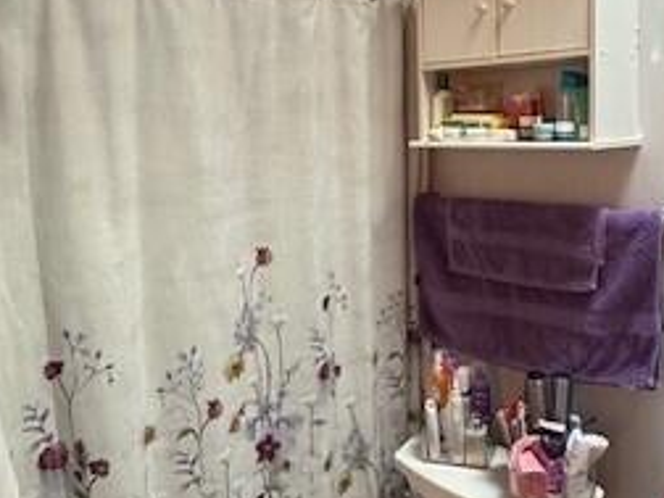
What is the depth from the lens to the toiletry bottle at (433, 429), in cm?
154.8
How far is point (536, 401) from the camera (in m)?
1.46
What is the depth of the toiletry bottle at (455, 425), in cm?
153.9
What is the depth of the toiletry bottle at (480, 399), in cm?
155.3
